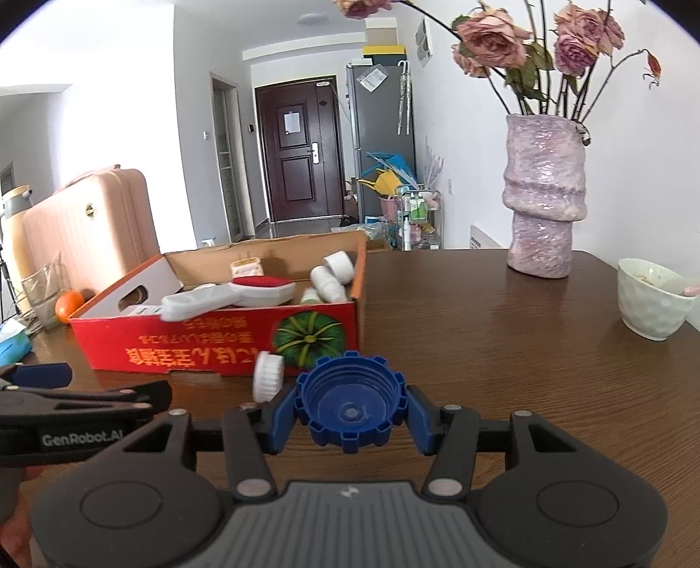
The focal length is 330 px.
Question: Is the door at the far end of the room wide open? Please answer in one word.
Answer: No

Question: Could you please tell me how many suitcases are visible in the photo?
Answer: One suitcase.

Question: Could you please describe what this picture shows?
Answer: A gripper holds a round blue ridged cap above a dark wooden table, with an open red cardboard box of assorted items, a vase of pink flowers and a pale bowl nearby, and a room with a dark door in the background.

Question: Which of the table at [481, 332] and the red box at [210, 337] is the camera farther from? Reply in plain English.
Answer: My answer is the table.

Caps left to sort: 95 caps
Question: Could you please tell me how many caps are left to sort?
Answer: There are 95 caps left to sort.

